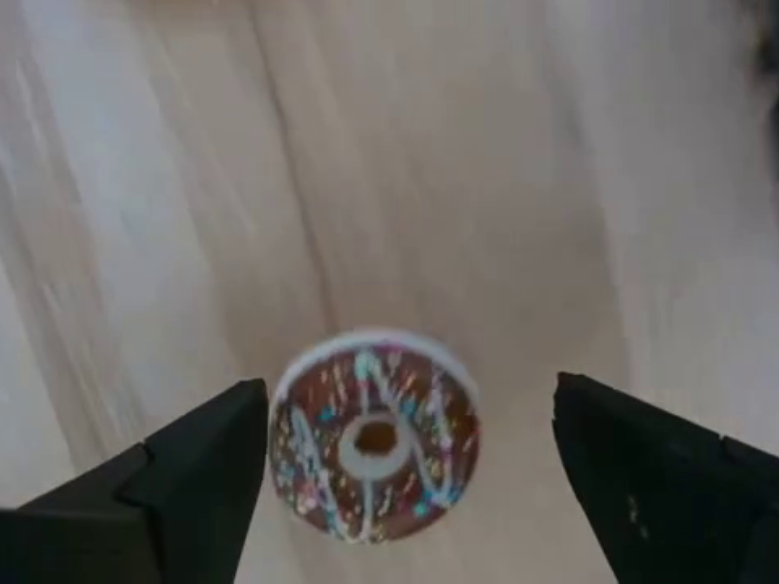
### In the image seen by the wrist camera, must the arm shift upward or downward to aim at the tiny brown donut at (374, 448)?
Down

